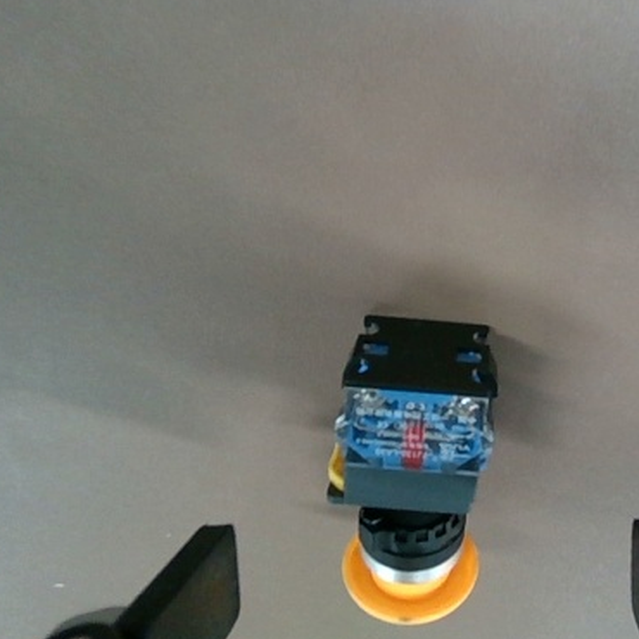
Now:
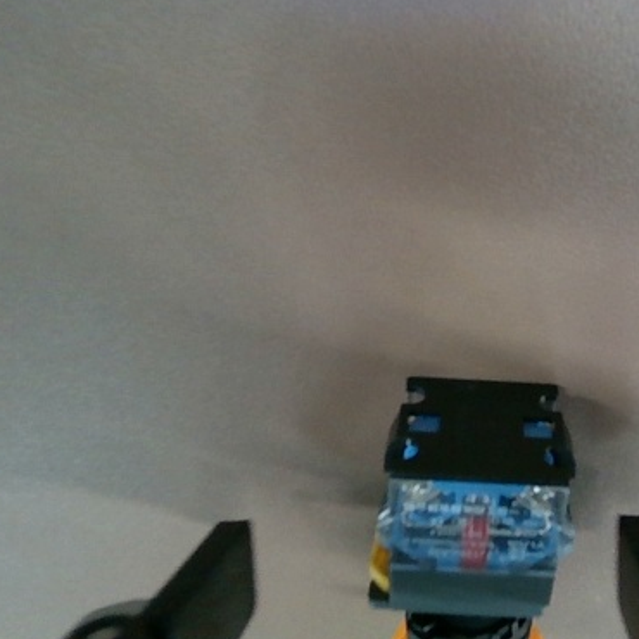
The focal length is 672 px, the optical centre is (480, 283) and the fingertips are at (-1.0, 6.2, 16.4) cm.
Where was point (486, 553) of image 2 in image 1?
[423, 454]
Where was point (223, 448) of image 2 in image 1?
[208, 372]
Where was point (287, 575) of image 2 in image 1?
[260, 492]
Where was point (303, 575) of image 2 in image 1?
[273, 492]
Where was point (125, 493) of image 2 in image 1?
[121, 411]
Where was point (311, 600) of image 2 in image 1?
[280, 515]
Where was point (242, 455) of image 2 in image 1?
[224, 379]
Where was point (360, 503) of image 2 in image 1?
[323, 426]
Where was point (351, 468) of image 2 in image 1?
[316, 395]
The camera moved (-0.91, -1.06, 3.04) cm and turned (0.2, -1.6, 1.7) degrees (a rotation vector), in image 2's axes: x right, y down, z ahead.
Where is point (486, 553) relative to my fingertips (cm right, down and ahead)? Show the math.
Same point in image 1: (423, 454)
Lens distortion: small
Without the rotation = (423, 454) rotated by (-0.2, 1.6, -1.7) degrees = (447, 458)
Disparity in y = 458 - 553 = -95 px
Pixels from centre = 458 - 283 = 175 px
Depth = (focal length * move down - pixels from centre * move ahead) / disparity = (672 * (-1.06) - 175 * 3.04) / (-95) = (-712.32 - 532) / (-95) = -1244.32 / (-95) = 13.1 cm
Right of the camera = (x - centre x) * depth / focal length = (486 - 480) * 13.1 / 672 = 0.1 cm
Down from the camera = (y - centre y) * depth / focal length = (553 - 283) * 13.1 / 672 = 5.3 cm
From the fingertips = (right, down, depth) - fingertips = (0.1, 5.3, 13.1) - (-1.0, 6.2, 16.4) = (1.1, -0.9, -3.3) cm
Is that point where the fingertips would close? maybe
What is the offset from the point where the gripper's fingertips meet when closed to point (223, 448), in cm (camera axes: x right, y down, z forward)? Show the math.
Same point in image 1: (208, 372)
Lens distortion: small
Without the rotation = (208, 372) rotated by (-0.2, 1.6, -1.7) degrees = (232, 381)
Disparity in y = 381 - 448 = -67 px
Pixels from centre = 381 - 283 = 98 px
Depth = (focal length * move down - pixels from centre * move ahead) / disparity = (672 * (-1.06) - 98 * 3.04) / (-67) = (-712.32 - 297.92) / (-67) = -1010.24 / (-67) = 15.1 cm
Right of the camera = (x - centre x) * depth / focal length = (223 - 480) * 15.1 / 672 = -5.8 cm
Down from the camera = (y - centre y) * depth / focal length = (448 - 283) * 15.1 / 672 = 3.7 cm
From the fingertips = (right, down, depth) - fingertips = (-5.8, 3.7, 15.1) - (-1.0, 6.2, 16.4) = (-4.8, -2.5, -1.3) cm
Is that point where the fingertips would close? no
